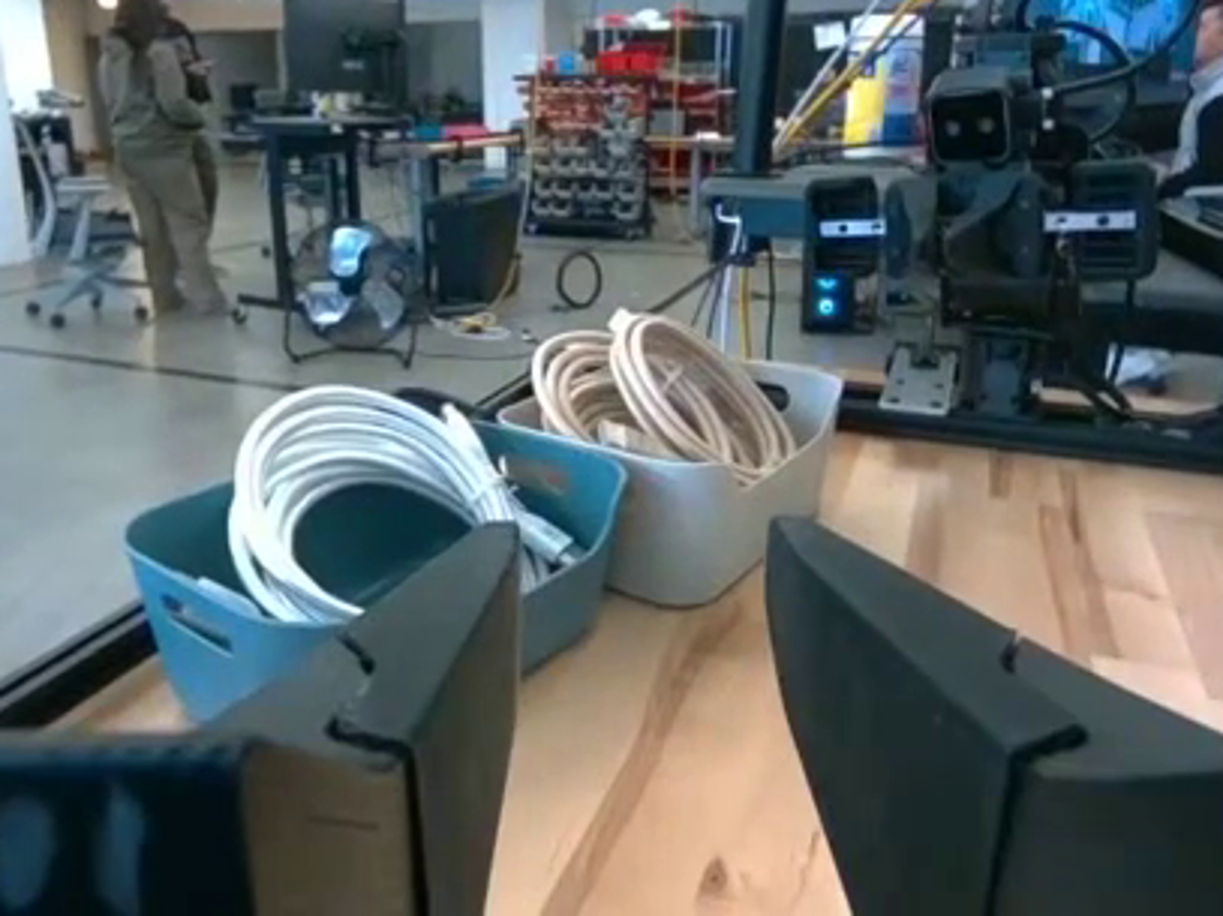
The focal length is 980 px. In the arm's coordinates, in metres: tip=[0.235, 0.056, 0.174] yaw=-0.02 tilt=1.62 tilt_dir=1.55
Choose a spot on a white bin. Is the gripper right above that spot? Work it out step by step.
White bin: at (689, 536)
Going straight down, the gripper lands: below the image
Gap right in the image: about 0.047 m
Gap up in the image: about 0.297 m
Image right, in the arm's axes = (cos(yaw), sin(yaw)) = (cos(-0.02), sin(-0.02)) = (1.000, -0.020)
Image up, in the arm's axes = (-sin(yaw), cos(yaw)) = (0.020, 1.000)
Move = gap right * image right + gap up * image up = 0.047 * (1.000, -0.020) + 0.297 * (0.020, 1.000) = (0.053, 0.296) m
Target = tip + move = (0.235, 0.056) + (0.053, 0.296) = (0.288, 0.352) m
Length of the move = sqrt(0.053^2 + 0.296^2) = 0.301 m
Lined up (within 0.02 m)? 0.301 >= 0.02, so no
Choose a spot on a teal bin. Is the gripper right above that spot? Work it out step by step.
Teal bin: at (377, 530)
Going straight down, the gripper lands: below the image
Gap right in the image: about -0.097 m
Gap up in the image: about 0.323 m
Image right, in the arm's axes = (cos(yaw), sin(yaw)) = (cos(-0.02), sin(-0.02)) = (1.000, -0.020)
Image up, in the arm's axes = (-sin(yaw), cos(yaw)) = (0.020, 1.000)
Move = gap right * image right + gap up * image up = -0.097 * (1.000, -0.020) + 0.323 * (0.020, 1.000) = (-0.091, 0.325) m
Target = tip + move = (0.235, 0.056) + (-0.091, 0.325) = (0.144, 0.381) m
Length of the move = sqrt((-0.091)^2 + 0.325^2) = 0.337 m
Lined up (within 0.02 m)? 0.337 >= 0.02, so no
